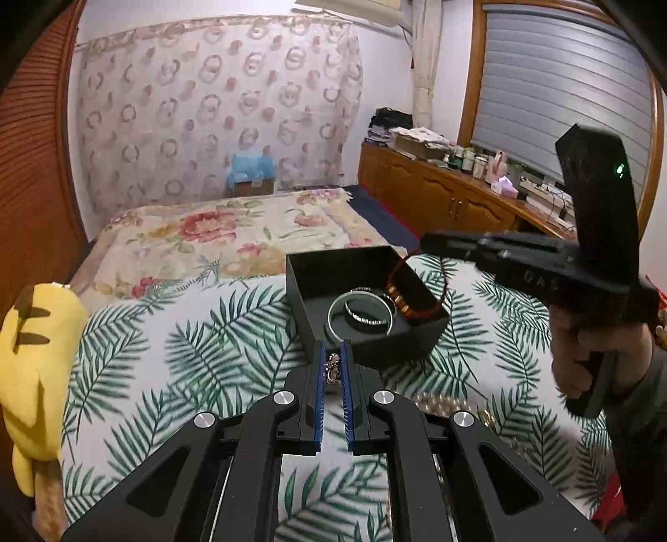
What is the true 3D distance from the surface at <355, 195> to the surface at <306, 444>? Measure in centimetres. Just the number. 148.4
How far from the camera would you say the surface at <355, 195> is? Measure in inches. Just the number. 56.4
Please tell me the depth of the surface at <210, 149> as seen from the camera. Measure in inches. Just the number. 63.1
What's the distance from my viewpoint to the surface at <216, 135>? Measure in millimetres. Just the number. 1557
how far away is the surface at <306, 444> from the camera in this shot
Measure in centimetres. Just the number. 6.7
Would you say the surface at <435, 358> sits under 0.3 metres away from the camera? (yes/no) yes
